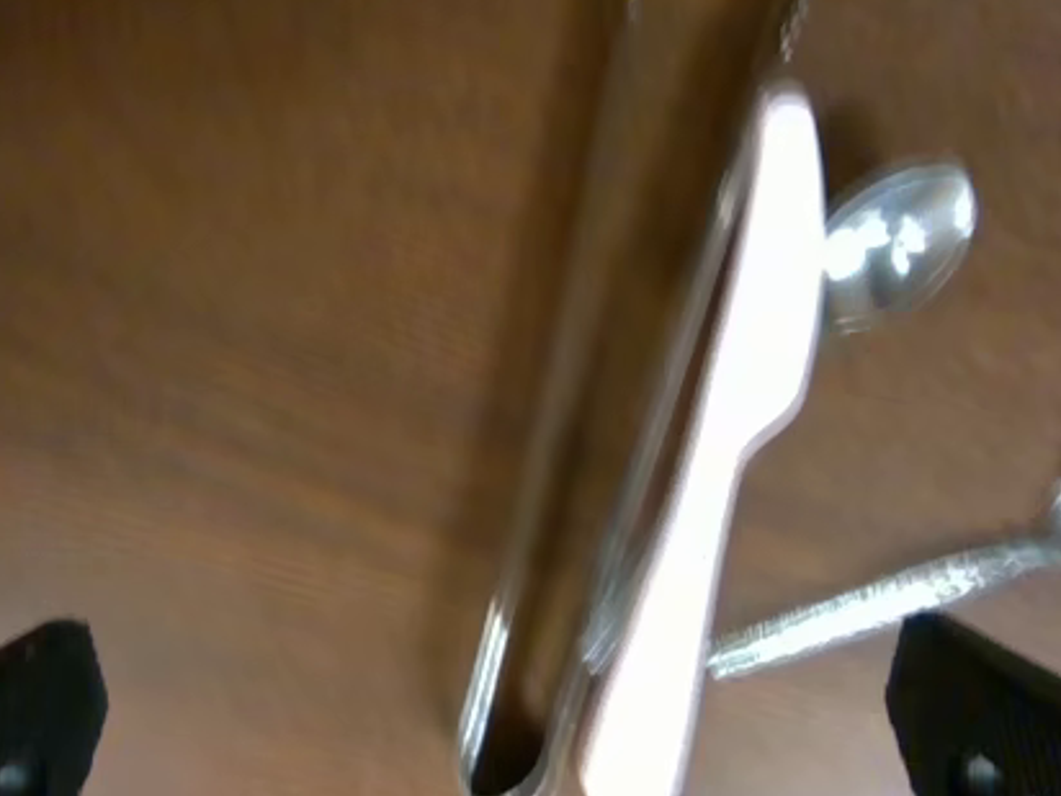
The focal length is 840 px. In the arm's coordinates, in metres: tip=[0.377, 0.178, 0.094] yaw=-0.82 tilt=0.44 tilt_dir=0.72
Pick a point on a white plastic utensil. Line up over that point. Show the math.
White plastic utensil: at (760, 354)
Spot straight below the gripper: (490, 501)
Offset right in the image ≈ 0.064 m
Offset up in the image ≈ 0.036 m
Image right, in the arm's axes = (cos(yaw), sin(yaw)) = (cos(-0.82), sin(-0.82)) = (0.682, -0.731)
Image up, in the arm's axes = (-sin(yaw), cos(yaw)) = (0.731, 0.682)
Move = offset right · image right + offset up · image up = 0.064 · (0.682, -0.731) + 0.036 · (0.731, 0.682) = (0.070, -0.022) m
Goal = tip + move = (0.377, 0.178) + (0.070, -0.022) = (0.447, 0.156) m
Distance to move = √(0.070² + (-0.022)²) = 0.073 m
Lined up to begin with (within 0.02 m)? 0.073 ≥ 0.02, so no
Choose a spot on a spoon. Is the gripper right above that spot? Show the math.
Spoon: at (902, 222)
Spot straight below the gripper: (490, 501)
Offset right in the image ≈ 0.090 m
Offset up in the image ≈ 0.065 m
Image right, in the arm's axes = (cos(yaw), sin(yaw)) = (cos(-0.82), sin(-0.82)) = (0.682, -0.731)
Image up, in the arm's axes = (-sin(yaw), cos(yaw)) = (0.731, 0.682)
Move = offset right · image right + offset up · image up = 0.090 · (0.682, -0.731) + 0.065 · (0.731, 0.682) = (0.109, -0.021) m
Goal = tip + move = (0.377, 0.178) + (0.109, -0.021) = (0.486, 0.157) m
Distance to move = √(0.109² + (-0.021)²) = 0.111 m
Lined up (within 0.02 m)? 0.111 ≥ 0.02, so no
